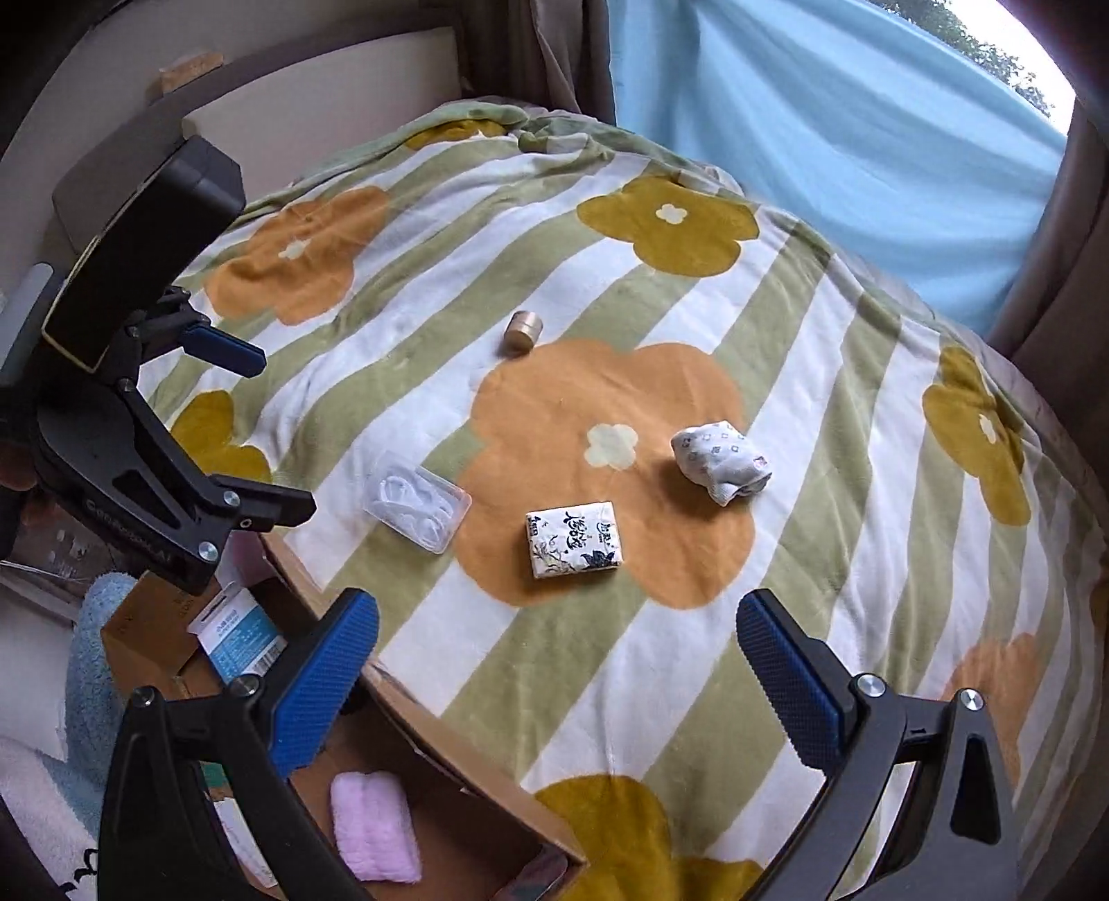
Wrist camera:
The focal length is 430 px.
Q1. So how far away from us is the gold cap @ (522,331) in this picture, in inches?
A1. 15.5 inches, roughly.

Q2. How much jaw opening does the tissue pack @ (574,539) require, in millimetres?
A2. About 63 millimetres, judging by the image.

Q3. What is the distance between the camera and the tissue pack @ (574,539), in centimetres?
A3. Its depth is about 29.1 centimetres.

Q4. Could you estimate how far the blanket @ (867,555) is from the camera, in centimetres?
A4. 28.4 centimetres or so.

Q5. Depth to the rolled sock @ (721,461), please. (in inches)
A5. I'd say 11.8 inches.

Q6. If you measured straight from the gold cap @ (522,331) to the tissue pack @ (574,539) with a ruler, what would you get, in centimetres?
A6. It comes to 21.4 centimetres.

